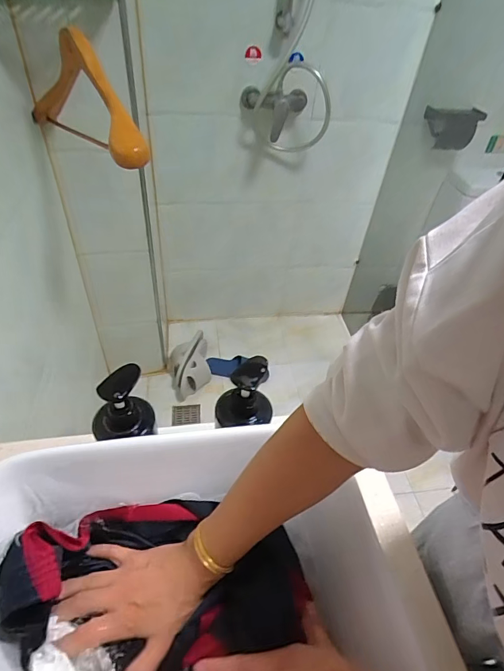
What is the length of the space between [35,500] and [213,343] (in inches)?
52.25

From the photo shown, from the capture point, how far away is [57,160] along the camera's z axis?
3.182 feet

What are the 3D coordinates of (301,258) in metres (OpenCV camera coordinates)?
(0.225, -0.350, 1.789)

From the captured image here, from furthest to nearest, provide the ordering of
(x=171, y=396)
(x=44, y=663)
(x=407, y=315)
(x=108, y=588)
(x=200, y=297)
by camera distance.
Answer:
1. (x=200, y=297)
2. (x=171, y=396)
3. (x=108, y=588)
4. (x=44, y=663)
5. (x=407, y=315)

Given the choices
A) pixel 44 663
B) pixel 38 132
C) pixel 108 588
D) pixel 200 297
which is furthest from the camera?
pixel 200 297

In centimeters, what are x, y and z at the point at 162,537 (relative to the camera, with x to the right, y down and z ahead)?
(-9.7, 21.7, 42.5)

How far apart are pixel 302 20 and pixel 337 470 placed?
1.341 m

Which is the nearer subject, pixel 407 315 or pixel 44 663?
pixel 407 315

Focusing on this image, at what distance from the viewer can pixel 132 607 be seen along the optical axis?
1.182 feet

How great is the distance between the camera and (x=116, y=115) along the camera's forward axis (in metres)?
0.610

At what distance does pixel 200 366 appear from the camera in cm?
156.9

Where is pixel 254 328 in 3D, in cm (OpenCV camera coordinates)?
(1.2, -3.2, 188.9)

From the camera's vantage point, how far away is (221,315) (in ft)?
6.088

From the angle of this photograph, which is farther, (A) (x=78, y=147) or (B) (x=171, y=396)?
(B) (x=171, y=396)

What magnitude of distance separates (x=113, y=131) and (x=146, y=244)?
0.779 metres

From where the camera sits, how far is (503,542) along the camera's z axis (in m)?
0.239

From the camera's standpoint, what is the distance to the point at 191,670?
0.333 m

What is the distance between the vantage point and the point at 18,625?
326 millimetres

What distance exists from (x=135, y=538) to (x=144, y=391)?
1176mm

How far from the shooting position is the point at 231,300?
6.034 feet

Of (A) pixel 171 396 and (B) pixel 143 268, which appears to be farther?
(A) pixel 171 396

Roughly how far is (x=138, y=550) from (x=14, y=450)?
25.3cm

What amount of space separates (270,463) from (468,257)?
21.2cm
